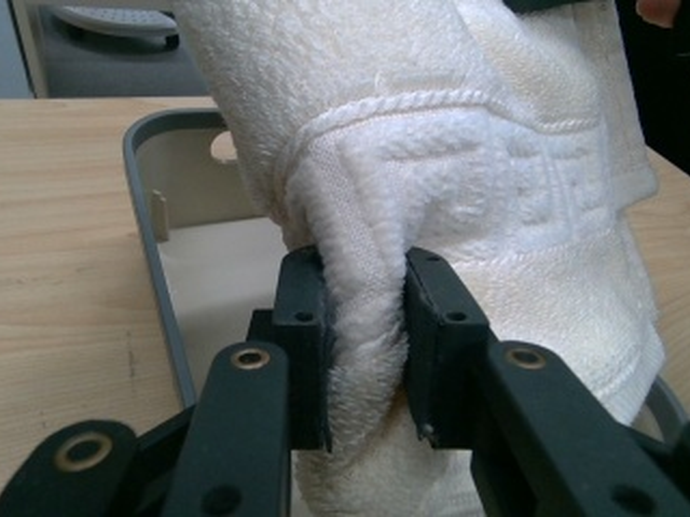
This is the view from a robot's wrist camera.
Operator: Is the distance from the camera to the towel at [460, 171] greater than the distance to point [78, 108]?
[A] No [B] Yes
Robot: A
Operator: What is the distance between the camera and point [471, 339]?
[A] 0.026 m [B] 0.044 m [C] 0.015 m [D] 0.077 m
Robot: D
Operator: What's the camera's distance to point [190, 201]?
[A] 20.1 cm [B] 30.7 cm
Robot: B
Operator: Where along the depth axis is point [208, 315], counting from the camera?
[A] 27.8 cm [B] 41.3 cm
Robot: A
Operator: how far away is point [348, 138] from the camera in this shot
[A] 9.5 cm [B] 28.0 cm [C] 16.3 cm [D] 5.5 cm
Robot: A
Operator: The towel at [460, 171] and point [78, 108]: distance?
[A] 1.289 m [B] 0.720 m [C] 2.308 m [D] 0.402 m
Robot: D
